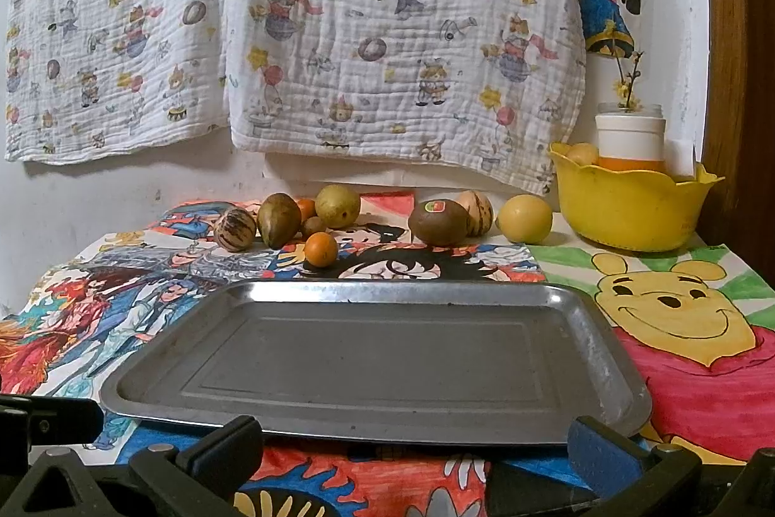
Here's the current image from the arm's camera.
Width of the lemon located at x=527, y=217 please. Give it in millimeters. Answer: 60 mm
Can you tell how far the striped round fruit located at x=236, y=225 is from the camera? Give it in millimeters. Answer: 473 mm
